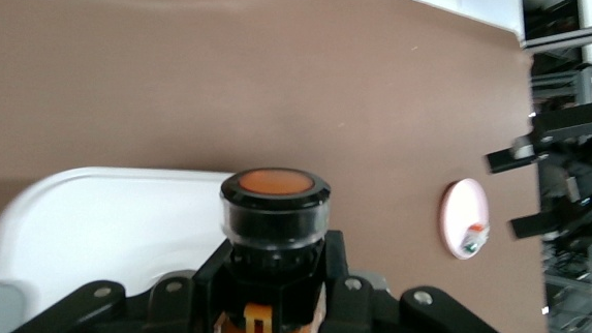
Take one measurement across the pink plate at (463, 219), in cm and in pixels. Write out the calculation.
Physical size ≈ 18.6 cm
Edge pixels: (464, 179), (464, 259)
Size in pixels = 259 - 179 = 80 px
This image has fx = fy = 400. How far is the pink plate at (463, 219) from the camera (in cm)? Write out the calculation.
Distance = focal length · physical size / size in pixels = 400 · 18.6 / 80 = 93.0 cm
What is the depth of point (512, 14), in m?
1.209
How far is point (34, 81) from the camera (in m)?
0.440
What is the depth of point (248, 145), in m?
0.605
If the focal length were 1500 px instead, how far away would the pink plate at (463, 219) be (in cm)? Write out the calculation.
Distance = focal length · physical size / size in pixels = 1500 · 18.6 / 80 = 348.8 cm
